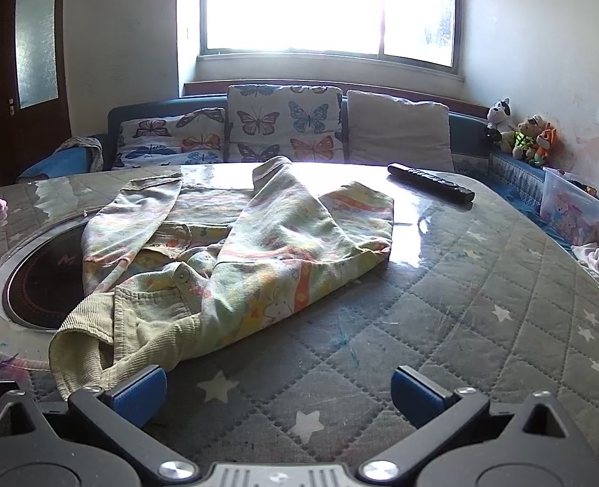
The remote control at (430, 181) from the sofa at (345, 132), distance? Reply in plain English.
Estimated: 1392 millimeters.

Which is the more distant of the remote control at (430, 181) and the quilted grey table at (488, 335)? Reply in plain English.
The remote control is farther.

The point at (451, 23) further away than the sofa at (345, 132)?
Yes.

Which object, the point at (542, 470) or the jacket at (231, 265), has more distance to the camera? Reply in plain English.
the jacket at (231, 265)

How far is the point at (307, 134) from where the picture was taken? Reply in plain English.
About 1788 millimeters.

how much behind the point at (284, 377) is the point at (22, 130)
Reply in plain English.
The point at (22, 130) sits 1808 millimeters further back.

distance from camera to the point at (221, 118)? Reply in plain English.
Roughly 1797 millimeters from the viewpoint.

